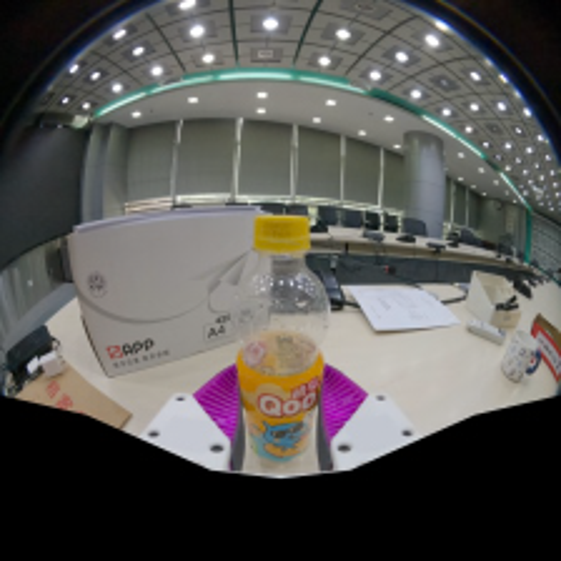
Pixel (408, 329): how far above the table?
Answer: 0.0 cm
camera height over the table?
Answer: 23.4 cm
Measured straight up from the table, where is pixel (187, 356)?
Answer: 0.0 cm
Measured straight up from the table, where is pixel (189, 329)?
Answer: 5.3 cm
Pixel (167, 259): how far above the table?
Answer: 16.7 cm
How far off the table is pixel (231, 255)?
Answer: 15.9 cm
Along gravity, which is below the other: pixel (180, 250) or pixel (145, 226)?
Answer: pixel (180, 250)
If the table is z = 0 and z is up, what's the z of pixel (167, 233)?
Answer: 20.1 cm
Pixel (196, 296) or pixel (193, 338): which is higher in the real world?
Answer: pixel (196, 296)
